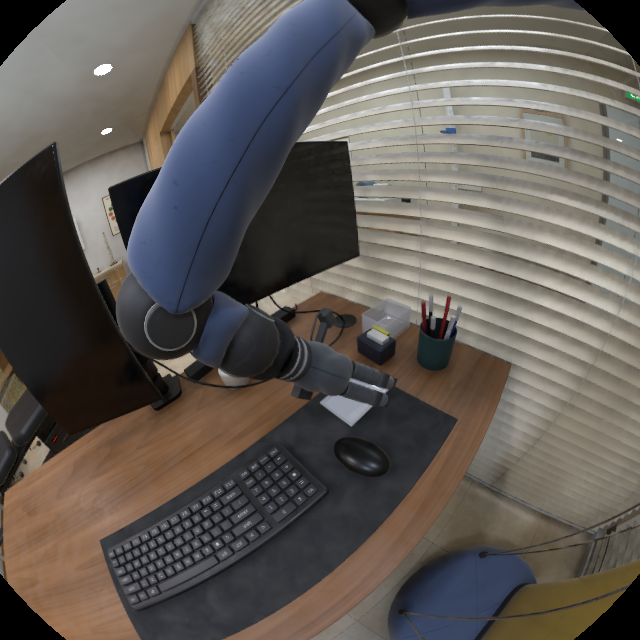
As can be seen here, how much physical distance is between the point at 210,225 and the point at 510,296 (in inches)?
23.42

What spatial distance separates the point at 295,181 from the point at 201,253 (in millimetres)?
410

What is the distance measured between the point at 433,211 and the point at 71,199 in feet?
14.013

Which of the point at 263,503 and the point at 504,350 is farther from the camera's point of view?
the point at 504,350

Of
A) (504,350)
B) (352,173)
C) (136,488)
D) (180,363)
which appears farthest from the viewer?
(180,363)

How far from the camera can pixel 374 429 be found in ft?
1.361

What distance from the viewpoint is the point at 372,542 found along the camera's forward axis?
24.6cm

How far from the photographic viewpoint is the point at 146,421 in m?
0.474

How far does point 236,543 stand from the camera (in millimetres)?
241

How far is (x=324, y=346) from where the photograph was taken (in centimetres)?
33.5

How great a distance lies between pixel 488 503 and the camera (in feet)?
2.259

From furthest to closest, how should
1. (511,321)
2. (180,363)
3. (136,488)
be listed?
(180,363) > (511,321) > (136,488)

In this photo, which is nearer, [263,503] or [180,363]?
[263,503]

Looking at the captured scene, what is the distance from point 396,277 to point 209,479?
2.235 feet

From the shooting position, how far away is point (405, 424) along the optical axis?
41.1cm

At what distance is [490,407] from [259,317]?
0.471 metres

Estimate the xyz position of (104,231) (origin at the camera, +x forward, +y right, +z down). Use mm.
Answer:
(2450, -3147, -1292)

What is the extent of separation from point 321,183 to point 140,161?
3874 millimetres

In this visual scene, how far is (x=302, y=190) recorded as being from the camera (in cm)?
48.9

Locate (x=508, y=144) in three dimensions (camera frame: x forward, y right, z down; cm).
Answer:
(27.9, 35.3, -32.8)

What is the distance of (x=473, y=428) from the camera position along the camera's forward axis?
0.369 m

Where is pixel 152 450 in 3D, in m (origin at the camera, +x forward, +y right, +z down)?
(0.404, -0.373, 0.290)
